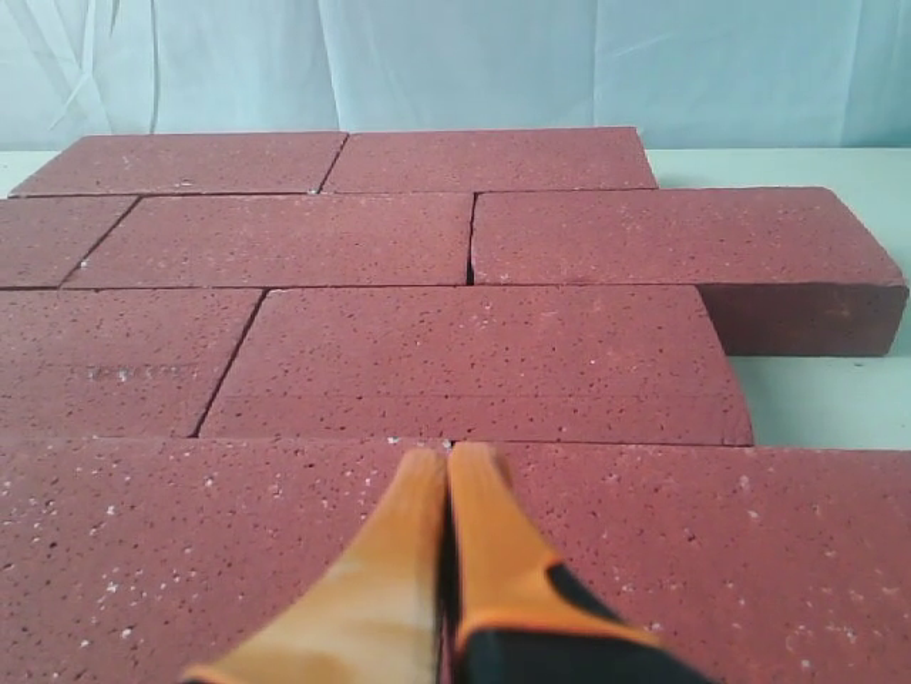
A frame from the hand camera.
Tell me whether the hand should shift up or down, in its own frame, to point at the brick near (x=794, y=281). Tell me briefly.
The gripper should go down.
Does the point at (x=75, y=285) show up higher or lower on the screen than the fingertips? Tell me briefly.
The point at (x=75, y=285) is higher in the photo.
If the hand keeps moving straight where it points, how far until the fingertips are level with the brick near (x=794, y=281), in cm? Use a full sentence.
The fingertips would come level with the brick near (x=794, y=281) after a forward move of 25.7 cm.
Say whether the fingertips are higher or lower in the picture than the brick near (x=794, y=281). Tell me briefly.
In the picture, the fingertips appear lower than the brick near (x=794, y=281).
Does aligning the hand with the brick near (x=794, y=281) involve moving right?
yes
